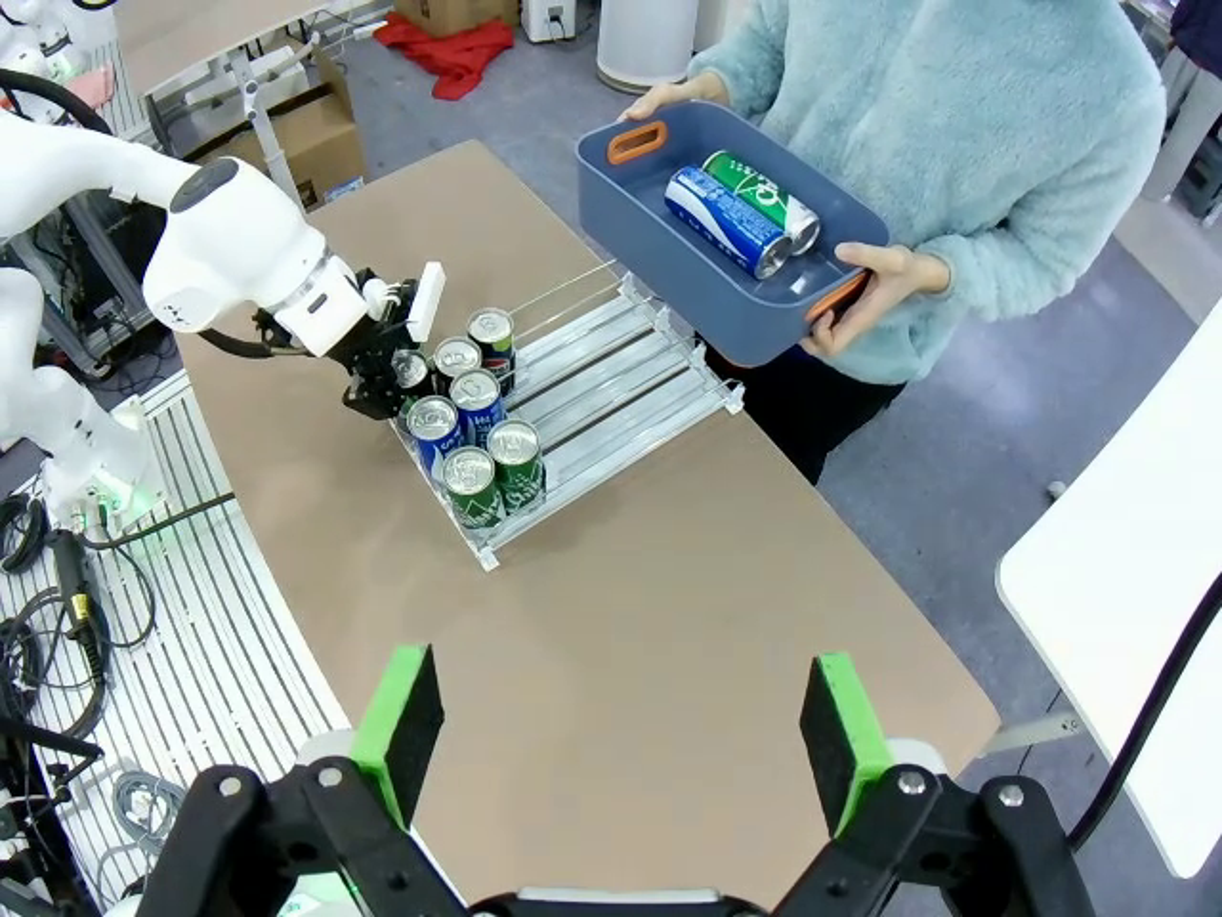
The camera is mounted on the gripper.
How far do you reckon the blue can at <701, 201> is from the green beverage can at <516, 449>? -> about 321 millimeters
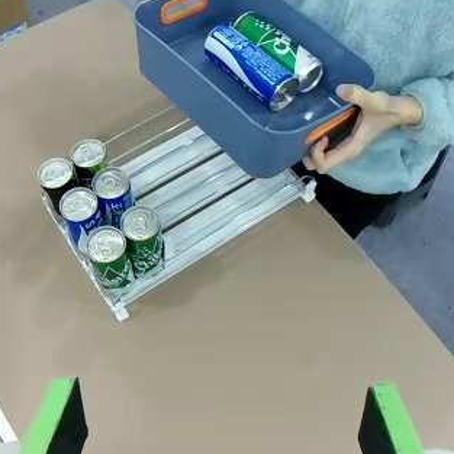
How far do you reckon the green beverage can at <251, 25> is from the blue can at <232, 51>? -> about 62 millimeters
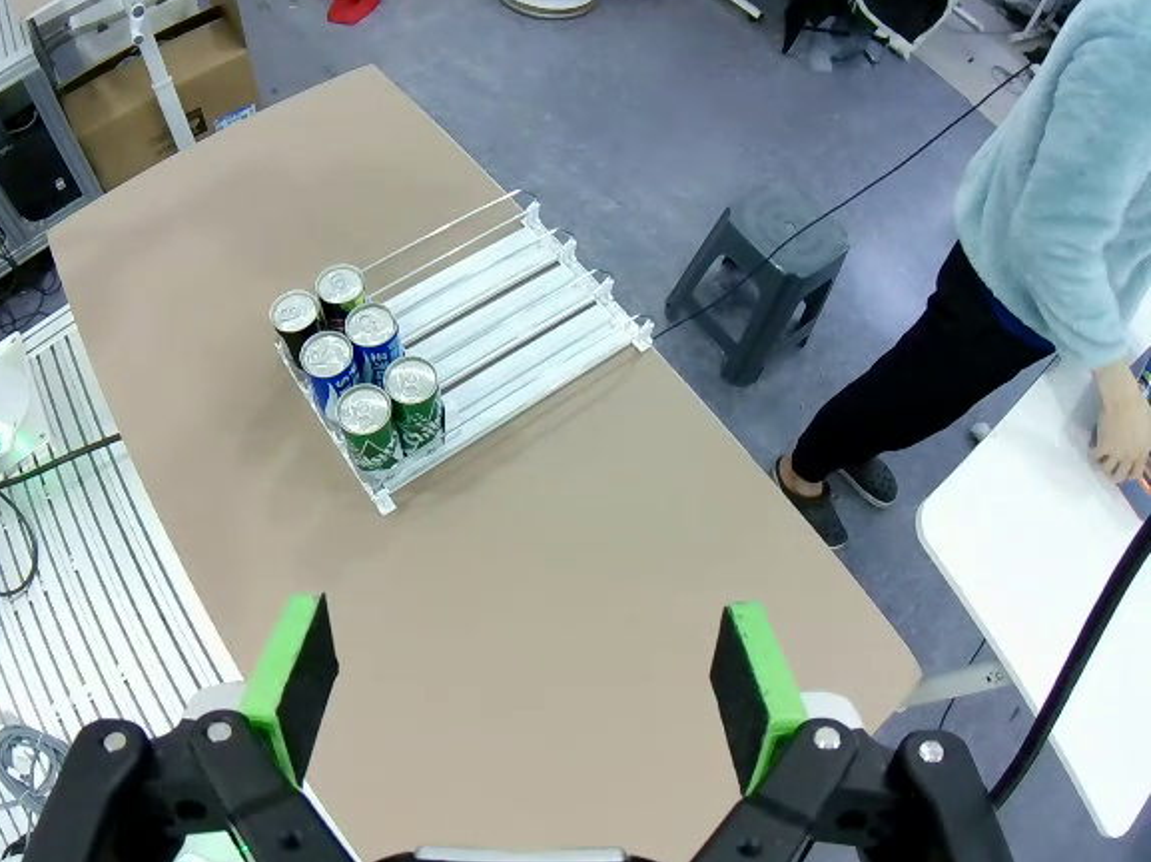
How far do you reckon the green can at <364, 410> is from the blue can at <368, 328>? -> about 88 millimeters
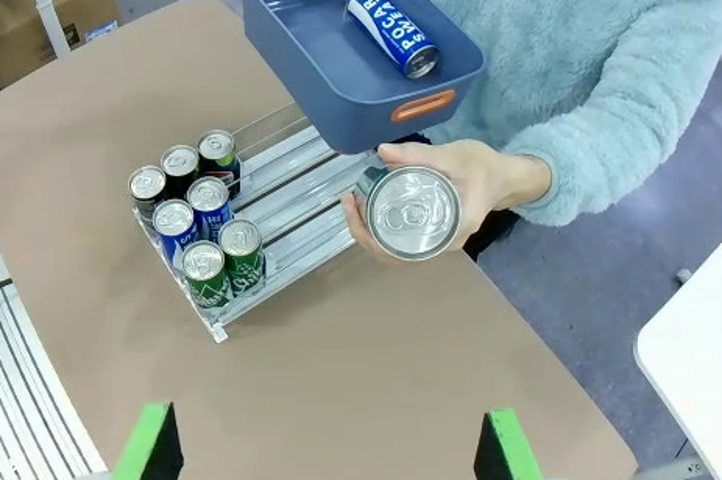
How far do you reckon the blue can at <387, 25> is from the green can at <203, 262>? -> about 364 millimeters
